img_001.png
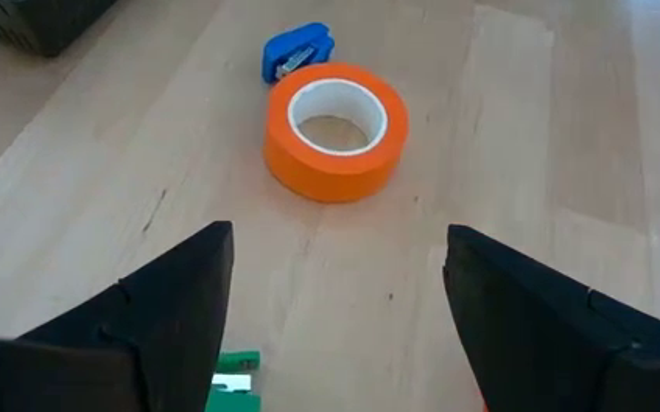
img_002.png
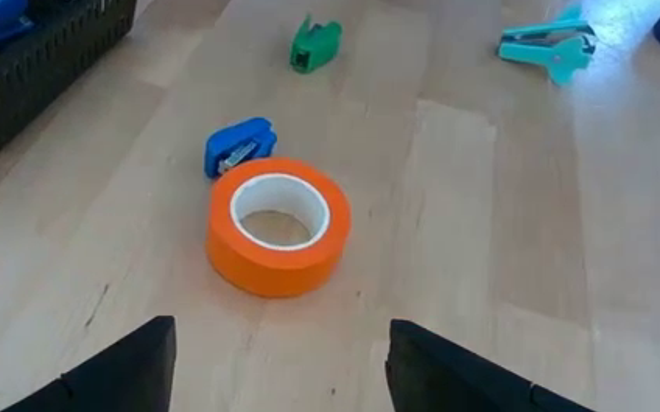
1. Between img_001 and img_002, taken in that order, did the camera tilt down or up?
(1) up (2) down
(1) up
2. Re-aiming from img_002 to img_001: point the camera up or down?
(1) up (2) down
(2) down
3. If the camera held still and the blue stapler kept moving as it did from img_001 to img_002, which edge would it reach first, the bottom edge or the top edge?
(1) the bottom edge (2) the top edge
(1) the bottom edge
